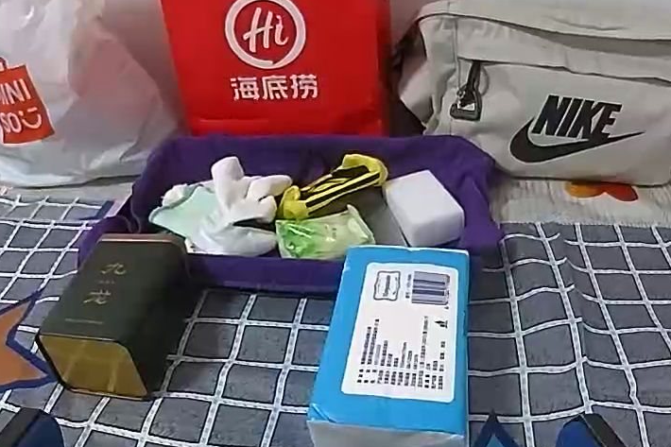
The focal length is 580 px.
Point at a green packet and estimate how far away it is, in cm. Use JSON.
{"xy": [323, 234], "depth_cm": 48.0}
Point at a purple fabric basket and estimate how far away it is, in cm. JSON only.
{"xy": [451, 154], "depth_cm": 57.3}
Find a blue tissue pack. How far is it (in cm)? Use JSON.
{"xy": [394, 352], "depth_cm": 34.0}
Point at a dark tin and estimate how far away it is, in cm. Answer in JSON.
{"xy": [115, 315], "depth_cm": 38.1}
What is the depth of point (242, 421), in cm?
37.9
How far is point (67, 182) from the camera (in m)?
0.65
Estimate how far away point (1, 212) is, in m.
0.62
